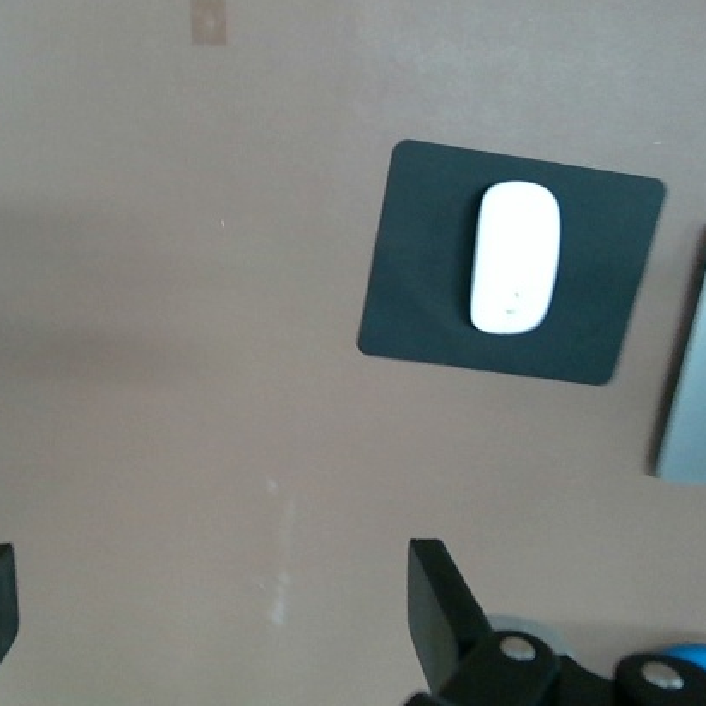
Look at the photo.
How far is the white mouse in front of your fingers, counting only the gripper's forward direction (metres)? 0.317
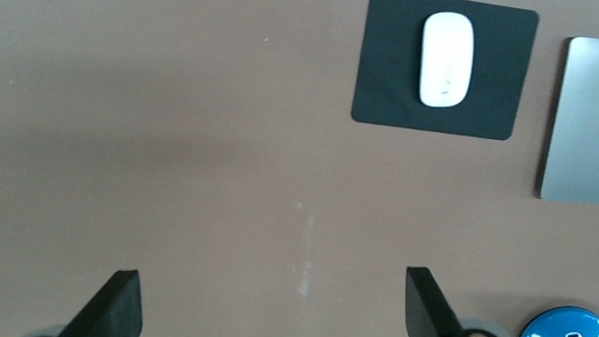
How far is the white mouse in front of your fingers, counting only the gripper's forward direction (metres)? 0.365
